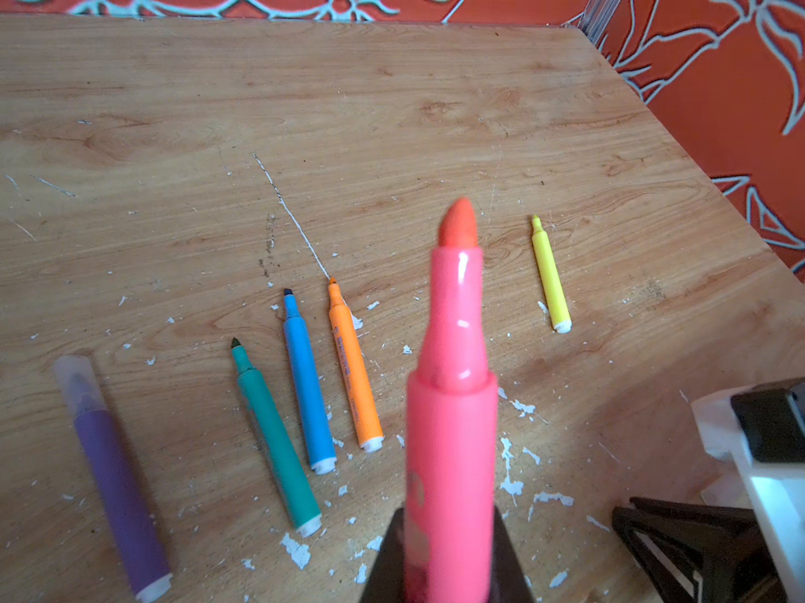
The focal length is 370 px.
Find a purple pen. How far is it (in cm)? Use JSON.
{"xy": [116, 483], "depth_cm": 19.4}
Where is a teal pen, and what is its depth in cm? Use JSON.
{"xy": [275, 444], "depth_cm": 22.0}
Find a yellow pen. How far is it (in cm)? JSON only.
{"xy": [551, 278], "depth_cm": 34.0}
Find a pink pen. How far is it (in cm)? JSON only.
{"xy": [452, 398], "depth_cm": 5.6}
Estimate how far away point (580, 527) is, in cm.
25.9
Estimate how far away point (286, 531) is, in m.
0.213
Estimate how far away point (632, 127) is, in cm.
52.5
